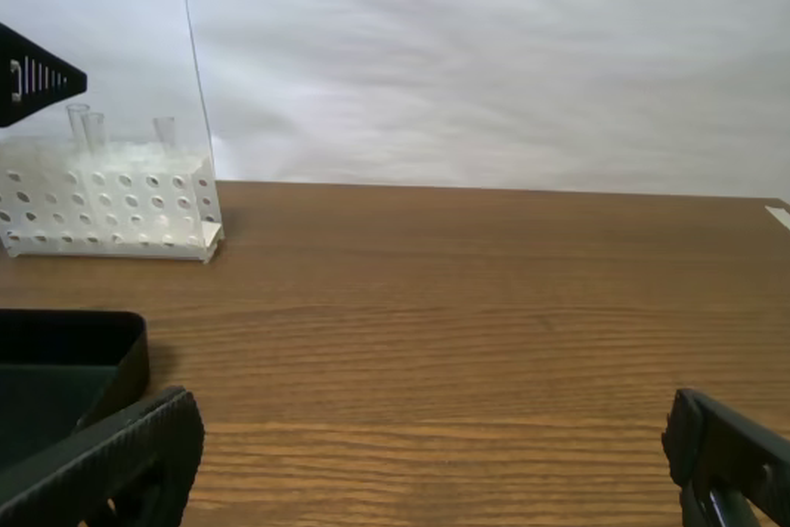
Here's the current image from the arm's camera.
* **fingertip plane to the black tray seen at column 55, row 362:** 18.2 cm.
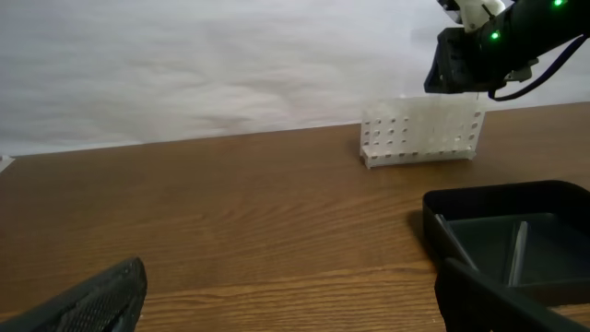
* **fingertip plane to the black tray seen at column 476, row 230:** 22.2 cm.
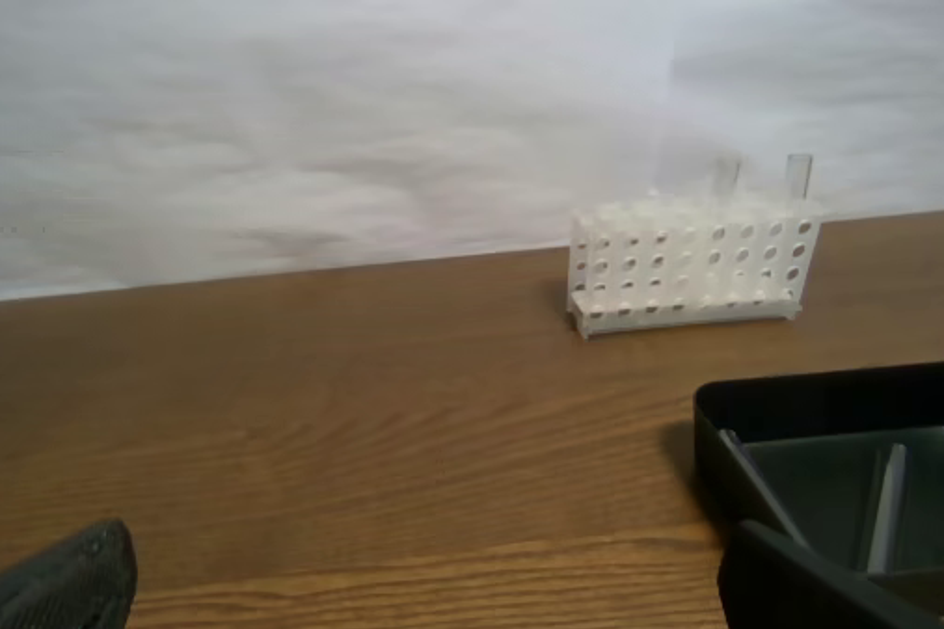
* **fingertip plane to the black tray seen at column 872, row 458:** 22.4 cm.
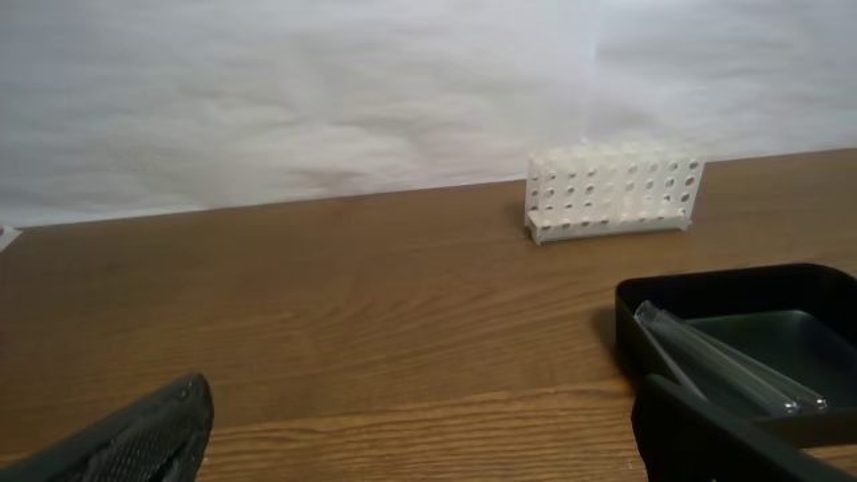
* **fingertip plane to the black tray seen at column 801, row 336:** 21.8 cm.
